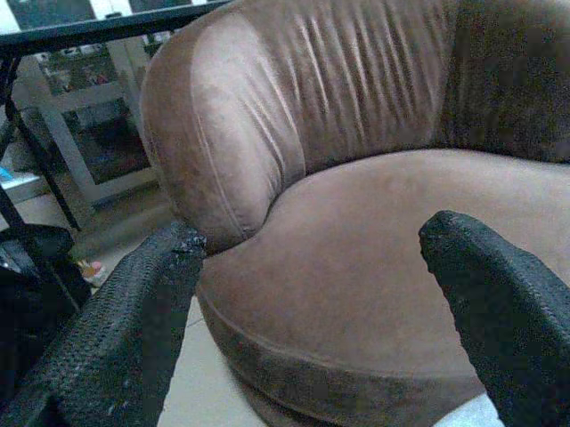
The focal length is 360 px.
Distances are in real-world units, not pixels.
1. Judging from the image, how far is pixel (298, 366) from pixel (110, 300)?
42.6 cm
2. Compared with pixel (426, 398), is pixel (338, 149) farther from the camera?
Yes
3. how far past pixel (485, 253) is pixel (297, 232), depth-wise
50.7 cm
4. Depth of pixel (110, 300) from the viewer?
6.5 cm
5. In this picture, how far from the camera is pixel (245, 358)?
51.7 cm
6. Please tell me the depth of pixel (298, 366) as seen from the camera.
45.1 cm
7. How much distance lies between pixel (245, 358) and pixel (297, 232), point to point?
20.3 cm
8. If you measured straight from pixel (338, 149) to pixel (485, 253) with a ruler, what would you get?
73.2 cm
